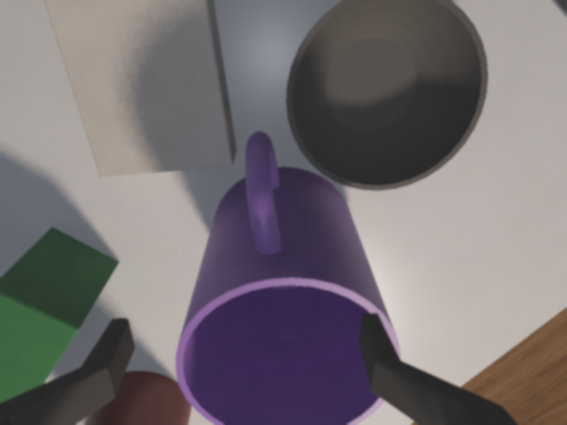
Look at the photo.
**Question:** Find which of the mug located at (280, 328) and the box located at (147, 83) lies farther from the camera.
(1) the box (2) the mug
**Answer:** (2) the mug

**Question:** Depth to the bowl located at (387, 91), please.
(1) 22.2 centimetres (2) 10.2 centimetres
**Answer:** (1) 22.2 centimetres

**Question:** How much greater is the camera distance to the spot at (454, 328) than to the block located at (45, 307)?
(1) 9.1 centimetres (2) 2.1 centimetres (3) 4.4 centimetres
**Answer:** (1) 9.1 centimetres

